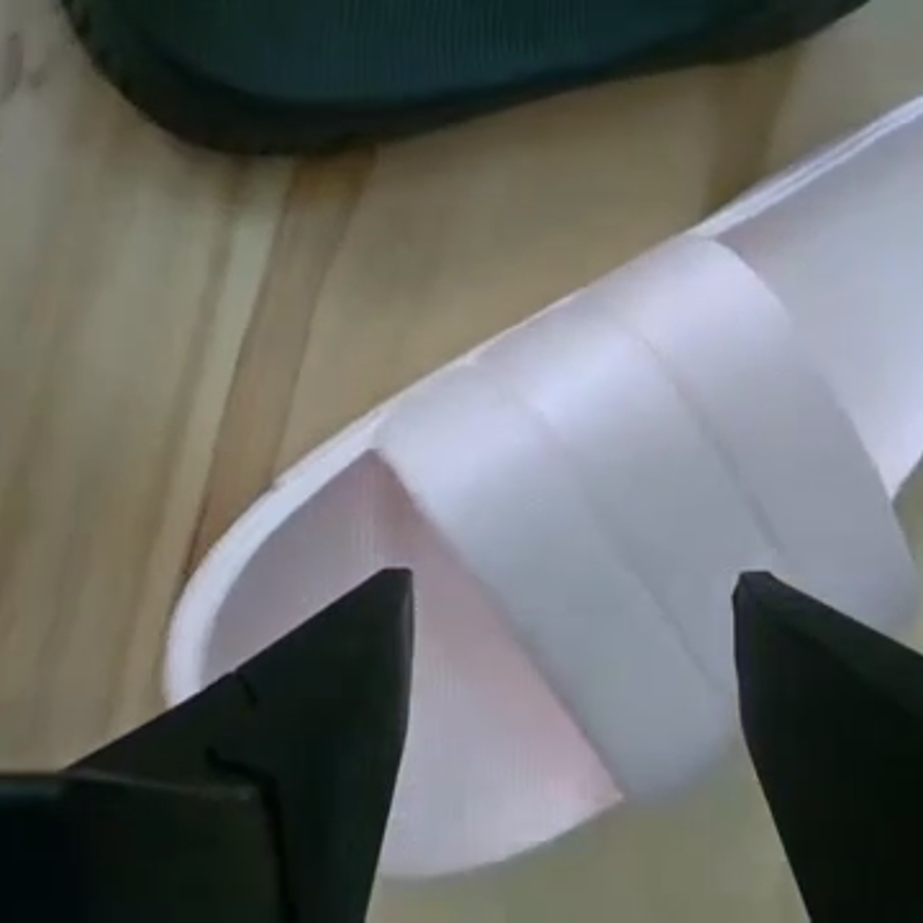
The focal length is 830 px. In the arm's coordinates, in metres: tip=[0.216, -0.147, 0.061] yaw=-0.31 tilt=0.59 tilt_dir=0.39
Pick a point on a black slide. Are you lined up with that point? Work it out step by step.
Black slide: pixel (262, 75)
Spot straight below the gripper: (486, 587)
Error right in the picture ≈ -0.034 m
Error up in the picture ≈ 0.086 m
Picture right, in the arm's axes = (cos(yaw), sin(yaw)) = (cos(-0.31), sin(-0.31)) = (0.952, -0.305)
Picture up, in the arm's axes = (-sin(yaw), cos(yaw)) = (0.305, 0.952)
Move = error right * picture right + error up * picture up = -0.034 * (0.952, -0.305) + 0.086 * (0.305, 0.952) = (-0.006, 0.092) m
New position = tip + move = (0.216, -0.147) + (-0.006, 0.092) = (0.210, -0.055) m
Length of the move = sqrt((-0.006)^2 + 0.092^2) = 0.092 m
Lined up (within 0.02 m)? 0.092 >= 0.02, so no
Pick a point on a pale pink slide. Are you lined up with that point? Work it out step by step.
Pale pink slide: pixel (673, 439)
Spot straight below the gripper: (486, 587)
Error right in the picture ≈ 0.032 m
Error up in the picture ≈ 0.025 m
Picture right, in the arm's axes = (cos(yaw), sin(yaw)) = (cos(-0.31), sin(-0.31)) = (0.952, -0.305)
Picture up, in the arm's axes = (-sin(yaw), cos(yaw)) = (0.305, 0.952)
Move = error right * picture right + error up * picture up = 0.032 * (0.952, -0.305) + 0.025 * (0.305, 0.952) = (0.038, 0.014) m
New position = tip + move = (0.216, -0.147) + (0.038, 0.014) = (0.254, -0.133) m
Length of the move = sqrt(0.038^2 + 0.014^2) = 0.040 m
Lined up (within 0.02 m)? 0.040 >= 0.02, so no
